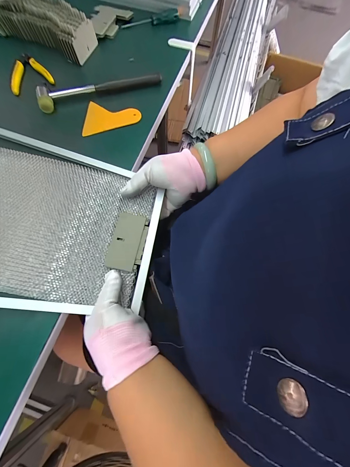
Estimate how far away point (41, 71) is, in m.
0.41
